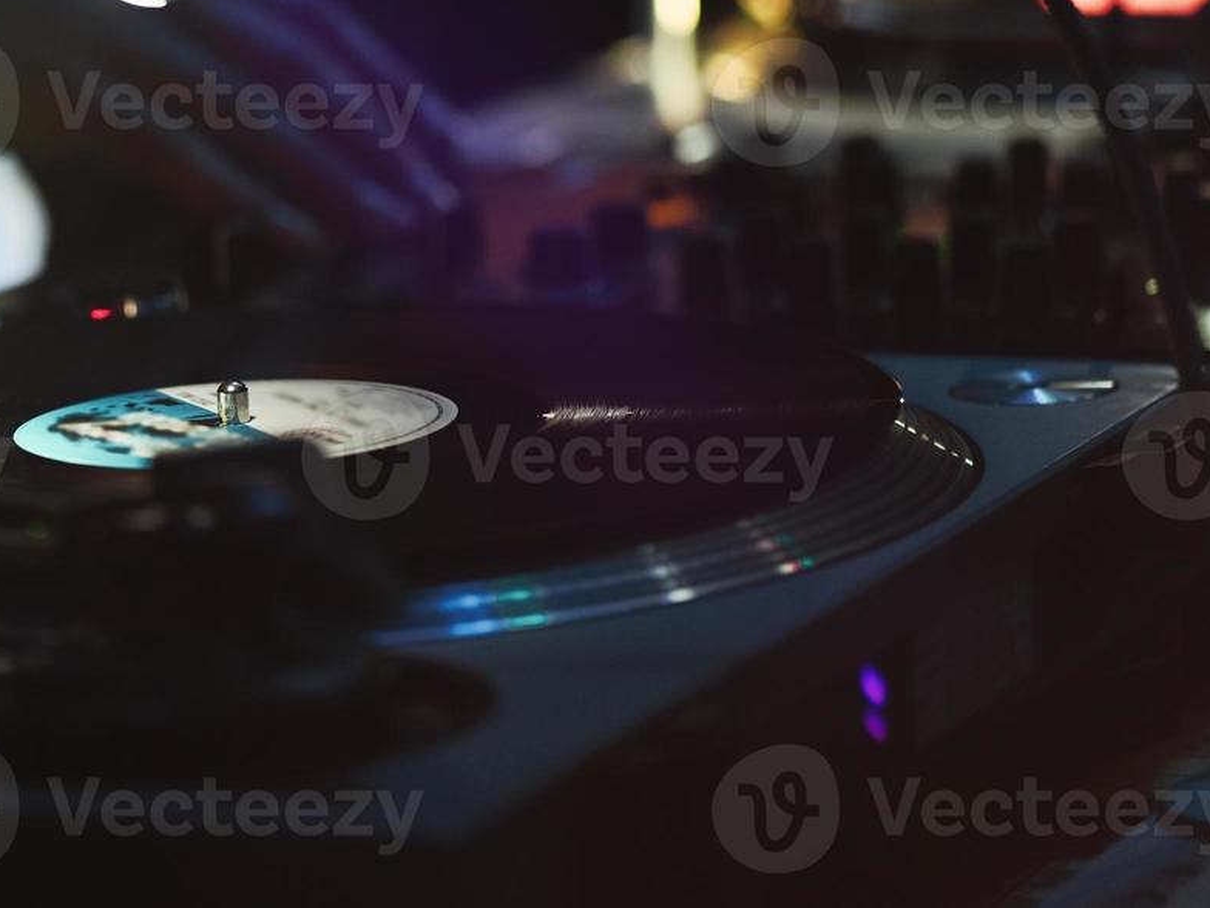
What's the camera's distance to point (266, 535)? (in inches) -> Approximately 21.4 inches.
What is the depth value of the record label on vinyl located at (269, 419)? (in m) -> I'd say 0.713 metres.
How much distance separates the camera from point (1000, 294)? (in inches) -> Looks like 30.9 inches.
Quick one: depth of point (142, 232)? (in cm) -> 102.4 centimetres, roughly.
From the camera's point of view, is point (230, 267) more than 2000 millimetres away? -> no
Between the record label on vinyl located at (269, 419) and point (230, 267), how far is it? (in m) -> ~0.145 metres
